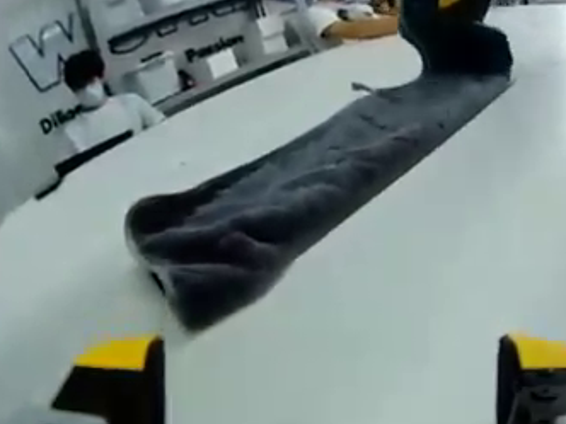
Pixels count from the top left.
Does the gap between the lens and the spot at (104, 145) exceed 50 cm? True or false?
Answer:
true
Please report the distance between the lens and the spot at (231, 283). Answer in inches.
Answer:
9.4
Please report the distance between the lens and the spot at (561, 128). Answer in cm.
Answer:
27.0
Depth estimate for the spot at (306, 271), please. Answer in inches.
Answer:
9.9
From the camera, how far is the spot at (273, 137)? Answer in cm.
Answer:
52.5
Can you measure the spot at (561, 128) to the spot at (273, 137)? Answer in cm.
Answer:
38.7
